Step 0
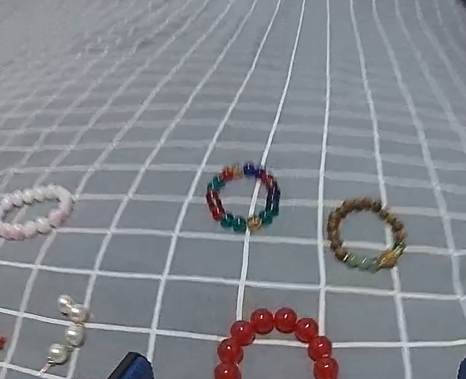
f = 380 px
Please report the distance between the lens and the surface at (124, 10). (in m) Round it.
0.74 m
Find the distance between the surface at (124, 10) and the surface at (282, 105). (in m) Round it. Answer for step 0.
0.55 m
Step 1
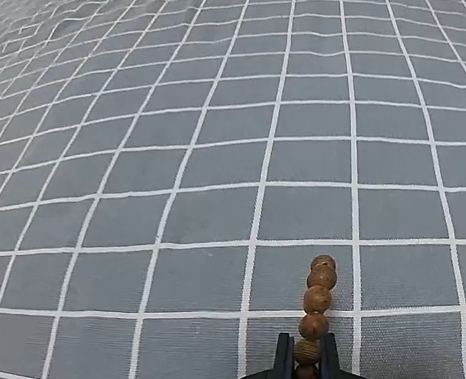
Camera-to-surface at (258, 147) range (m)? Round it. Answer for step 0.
0.34 m
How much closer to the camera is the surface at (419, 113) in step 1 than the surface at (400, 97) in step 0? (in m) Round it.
0.20 m
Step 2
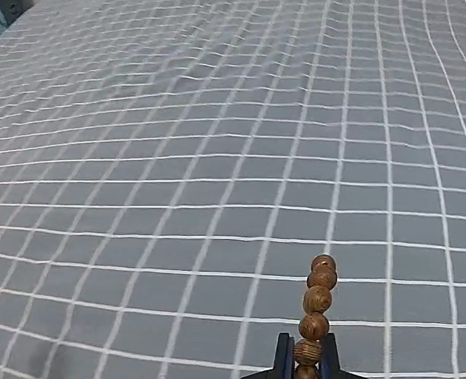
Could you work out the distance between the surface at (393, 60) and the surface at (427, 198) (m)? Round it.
0.31 m
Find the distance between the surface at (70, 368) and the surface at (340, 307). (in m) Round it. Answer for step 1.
0.13 m
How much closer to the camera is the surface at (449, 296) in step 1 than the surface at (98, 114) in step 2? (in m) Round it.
0.38 m
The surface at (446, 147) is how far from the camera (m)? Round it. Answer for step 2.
0.37 m
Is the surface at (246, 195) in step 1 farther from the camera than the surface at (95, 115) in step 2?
No
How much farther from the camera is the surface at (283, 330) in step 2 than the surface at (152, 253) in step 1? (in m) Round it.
0.05 m
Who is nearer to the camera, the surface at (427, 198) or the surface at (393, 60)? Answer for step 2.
The surface at (427, 198)
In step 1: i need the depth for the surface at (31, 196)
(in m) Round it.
0.23 m
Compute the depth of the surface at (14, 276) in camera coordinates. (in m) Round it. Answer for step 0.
0.24 m
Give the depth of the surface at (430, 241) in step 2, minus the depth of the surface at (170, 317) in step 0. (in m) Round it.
0.06 m
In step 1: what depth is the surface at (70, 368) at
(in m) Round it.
0.16 m
